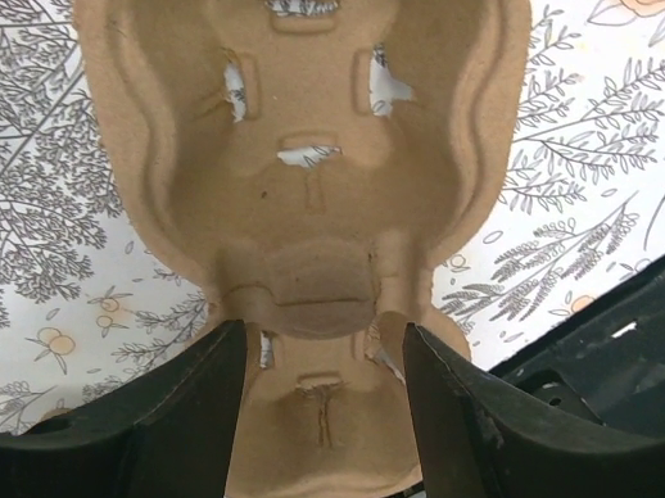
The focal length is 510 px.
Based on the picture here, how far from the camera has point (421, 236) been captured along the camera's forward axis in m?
0.152

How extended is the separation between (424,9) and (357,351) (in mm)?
138

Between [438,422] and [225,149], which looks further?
[225,149]

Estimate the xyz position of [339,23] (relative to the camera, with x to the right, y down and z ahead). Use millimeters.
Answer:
(2, -68, 154)

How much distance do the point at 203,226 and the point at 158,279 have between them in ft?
0.193

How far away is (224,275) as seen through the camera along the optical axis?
14.7cm

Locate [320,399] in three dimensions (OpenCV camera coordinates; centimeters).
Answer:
(-0.6, 6.9, 22.6)

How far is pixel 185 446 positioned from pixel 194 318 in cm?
12.1

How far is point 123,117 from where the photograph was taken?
0.391ft

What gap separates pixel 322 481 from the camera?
0.201m

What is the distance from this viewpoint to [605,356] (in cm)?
24.8

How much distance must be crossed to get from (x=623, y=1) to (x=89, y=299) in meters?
0.214

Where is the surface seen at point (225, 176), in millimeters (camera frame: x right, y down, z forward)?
(-34, -23, 162)

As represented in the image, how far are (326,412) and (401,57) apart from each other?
15.0 cm

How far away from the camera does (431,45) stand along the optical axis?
0.447 ft

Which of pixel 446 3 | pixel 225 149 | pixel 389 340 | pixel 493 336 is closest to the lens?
pixel 446 3

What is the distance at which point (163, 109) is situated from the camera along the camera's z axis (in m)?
0.122

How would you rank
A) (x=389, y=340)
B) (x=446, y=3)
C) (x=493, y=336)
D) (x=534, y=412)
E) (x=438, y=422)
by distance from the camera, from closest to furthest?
(x=534, y=412) < (x=438, y=422) < (x=446, y=3) < (x=389, y=340) < (x=493, y=336)

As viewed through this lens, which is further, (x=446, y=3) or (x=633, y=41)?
(x=633, y=41)

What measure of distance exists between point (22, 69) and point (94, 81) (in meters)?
0.058

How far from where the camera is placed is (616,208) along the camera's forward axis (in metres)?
0.200

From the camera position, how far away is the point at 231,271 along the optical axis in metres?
0.148

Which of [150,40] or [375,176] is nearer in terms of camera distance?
[150,40]
